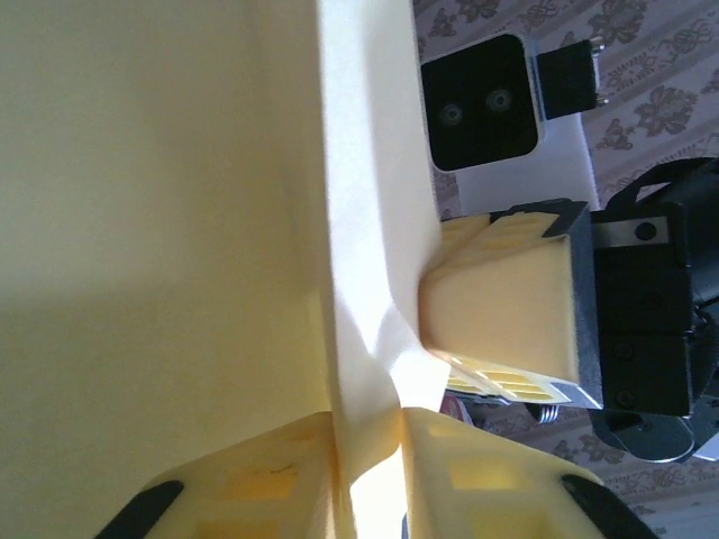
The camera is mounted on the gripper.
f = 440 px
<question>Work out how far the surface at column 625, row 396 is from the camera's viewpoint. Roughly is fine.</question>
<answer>roughly 5 inches</answer>
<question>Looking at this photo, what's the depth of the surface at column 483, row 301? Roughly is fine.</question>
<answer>roughly 4 inches</answer>
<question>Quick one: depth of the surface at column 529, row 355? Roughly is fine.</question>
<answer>roughly 4 inches</answer>
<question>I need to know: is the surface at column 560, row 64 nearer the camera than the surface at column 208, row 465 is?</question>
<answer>no</answer>
